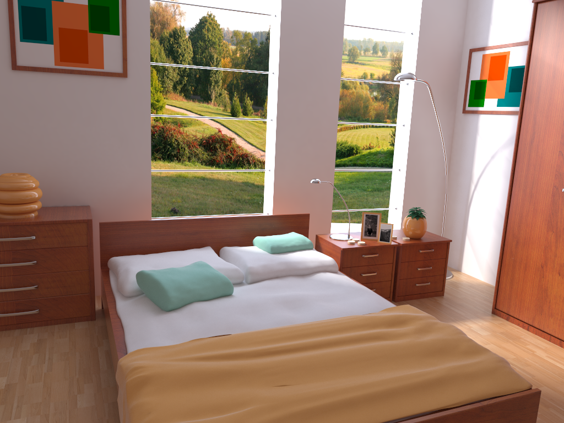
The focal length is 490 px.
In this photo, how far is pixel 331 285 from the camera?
2806mm

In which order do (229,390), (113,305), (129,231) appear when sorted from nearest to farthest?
(229,390) < (113,305) < (129,231)

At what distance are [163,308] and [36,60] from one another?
1711 mm

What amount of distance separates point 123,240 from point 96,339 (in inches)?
25.0

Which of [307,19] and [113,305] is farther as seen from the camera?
[307,19]

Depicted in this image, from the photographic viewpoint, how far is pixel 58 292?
2.81 metres

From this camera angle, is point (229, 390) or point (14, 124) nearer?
point (229, 390)

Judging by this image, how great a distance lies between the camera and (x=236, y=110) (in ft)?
18.1

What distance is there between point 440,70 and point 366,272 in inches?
74.6

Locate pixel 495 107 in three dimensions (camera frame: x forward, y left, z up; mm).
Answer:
(3772, -1652, 802)

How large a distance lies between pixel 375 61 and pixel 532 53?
114 inches

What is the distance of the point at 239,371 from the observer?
1.77 metres

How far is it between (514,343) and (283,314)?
148cm

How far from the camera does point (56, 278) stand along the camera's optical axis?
9.14 ft

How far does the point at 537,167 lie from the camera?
9.65 ft

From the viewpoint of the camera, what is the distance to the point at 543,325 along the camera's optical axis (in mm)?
2940

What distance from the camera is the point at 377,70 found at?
18.8 feet

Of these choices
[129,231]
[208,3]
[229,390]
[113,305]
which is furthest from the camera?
[208,3]

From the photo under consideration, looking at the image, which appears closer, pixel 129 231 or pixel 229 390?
pixel 229 390

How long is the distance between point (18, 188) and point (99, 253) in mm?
734

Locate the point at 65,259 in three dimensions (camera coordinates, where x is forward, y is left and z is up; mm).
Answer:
(2785, 1236, -272)

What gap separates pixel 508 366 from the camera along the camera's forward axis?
1.93 metres

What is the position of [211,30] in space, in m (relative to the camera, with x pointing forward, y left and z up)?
(5.28, 0.76, 1.96)
